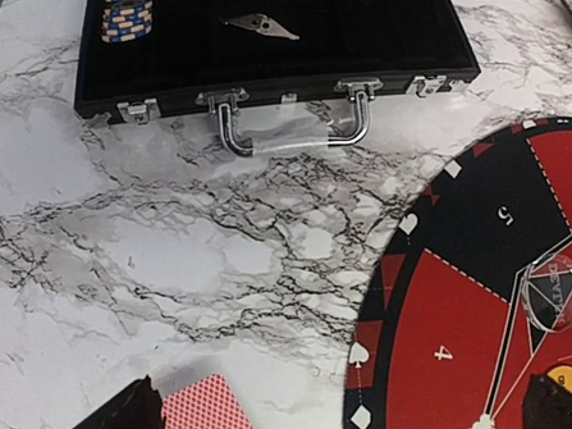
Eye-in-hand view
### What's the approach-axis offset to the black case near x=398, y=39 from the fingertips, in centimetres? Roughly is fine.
28

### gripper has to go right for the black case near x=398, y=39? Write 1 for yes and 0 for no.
1

